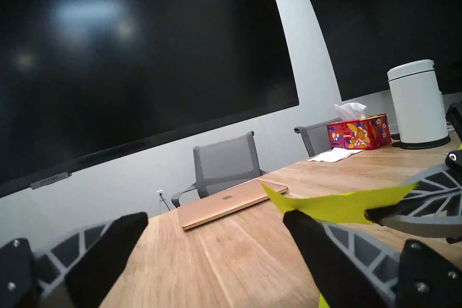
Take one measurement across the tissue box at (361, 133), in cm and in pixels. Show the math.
Actual size ≈ 24.6 cm
Endpoints: (329, 139), (388, 129)
Apparent size = √((388 - 329)² + (139 - 129)²) = 60 px
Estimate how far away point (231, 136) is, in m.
2.660
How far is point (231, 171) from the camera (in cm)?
134.3
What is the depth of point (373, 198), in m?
0.100
